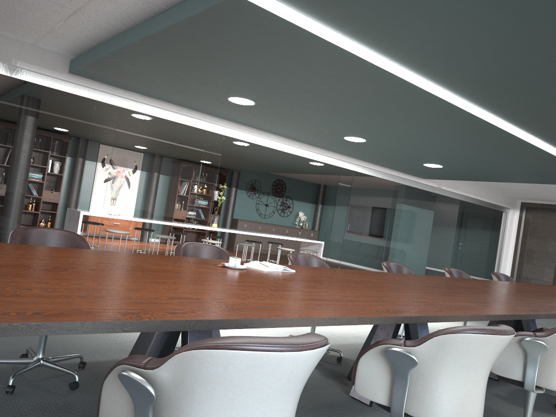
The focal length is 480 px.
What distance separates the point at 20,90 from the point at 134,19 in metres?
1.70

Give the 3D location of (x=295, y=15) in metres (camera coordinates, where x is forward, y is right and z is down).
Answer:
(2.38, 0.08, -0.95)

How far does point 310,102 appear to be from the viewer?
13.5ft

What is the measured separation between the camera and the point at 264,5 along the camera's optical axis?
2320 millimetres

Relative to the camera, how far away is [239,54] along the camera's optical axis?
314cm

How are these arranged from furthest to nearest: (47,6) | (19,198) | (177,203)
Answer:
(177,203), (19,198), (47,6)

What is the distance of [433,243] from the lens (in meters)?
8.57

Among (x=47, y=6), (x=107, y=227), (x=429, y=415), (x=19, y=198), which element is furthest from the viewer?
(x=107, y=227)

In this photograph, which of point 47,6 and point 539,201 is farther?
point 539,201

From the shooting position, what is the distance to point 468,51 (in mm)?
2526

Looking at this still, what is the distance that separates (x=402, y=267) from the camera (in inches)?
187

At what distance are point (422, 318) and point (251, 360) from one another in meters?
1.22

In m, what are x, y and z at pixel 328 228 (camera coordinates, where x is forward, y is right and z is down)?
(14.45, 1.51, 0.61)

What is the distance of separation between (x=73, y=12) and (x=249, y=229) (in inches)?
380

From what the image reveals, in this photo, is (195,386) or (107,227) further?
(107,227)

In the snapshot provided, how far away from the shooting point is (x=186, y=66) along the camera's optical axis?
361 cm

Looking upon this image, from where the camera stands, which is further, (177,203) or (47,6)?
(177,203)

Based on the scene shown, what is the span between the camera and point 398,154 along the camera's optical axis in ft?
19.7

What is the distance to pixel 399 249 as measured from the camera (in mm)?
7965

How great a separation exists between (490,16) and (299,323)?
1.58m

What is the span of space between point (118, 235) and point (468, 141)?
3.62 metres

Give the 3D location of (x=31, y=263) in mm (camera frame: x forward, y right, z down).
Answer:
(1799, -920, 206)

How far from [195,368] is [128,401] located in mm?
277
